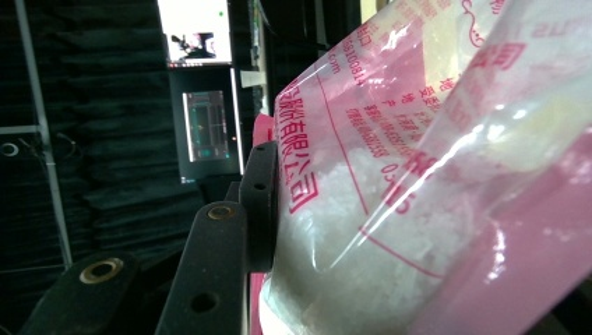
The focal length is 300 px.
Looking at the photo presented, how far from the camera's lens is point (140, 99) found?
195.5 cm

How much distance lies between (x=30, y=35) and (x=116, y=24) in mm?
519

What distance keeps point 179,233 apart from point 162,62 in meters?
1.15

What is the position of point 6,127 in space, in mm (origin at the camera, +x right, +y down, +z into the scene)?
(-1844, -255, 1917)

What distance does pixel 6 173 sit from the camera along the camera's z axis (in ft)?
6.40

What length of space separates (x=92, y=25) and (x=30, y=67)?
0.47 m

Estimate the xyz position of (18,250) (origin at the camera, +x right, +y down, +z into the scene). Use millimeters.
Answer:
(-1862, 557, 2023)

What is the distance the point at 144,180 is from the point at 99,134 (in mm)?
408

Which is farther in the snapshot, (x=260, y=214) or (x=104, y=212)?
(x=104, y=212)

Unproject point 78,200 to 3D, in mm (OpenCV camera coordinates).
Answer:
(-1451, 218, 2010)

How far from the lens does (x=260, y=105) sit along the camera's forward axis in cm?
138.8

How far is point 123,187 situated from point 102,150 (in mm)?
279

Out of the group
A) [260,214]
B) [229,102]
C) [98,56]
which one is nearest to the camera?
[260,214]

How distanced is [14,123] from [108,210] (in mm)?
783

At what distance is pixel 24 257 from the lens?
203.2 cm

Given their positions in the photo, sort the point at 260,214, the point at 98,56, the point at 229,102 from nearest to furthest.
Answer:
the point at 260,214, the point at 229,102, the point at 98,56

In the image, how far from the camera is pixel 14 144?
1.93 meters

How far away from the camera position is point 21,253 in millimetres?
2027

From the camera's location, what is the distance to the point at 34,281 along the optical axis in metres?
2.06

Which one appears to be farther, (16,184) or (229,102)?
(16,184)

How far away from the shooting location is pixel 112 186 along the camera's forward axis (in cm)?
201.5

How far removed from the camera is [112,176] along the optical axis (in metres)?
2.01

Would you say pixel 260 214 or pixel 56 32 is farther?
pixel 56 32
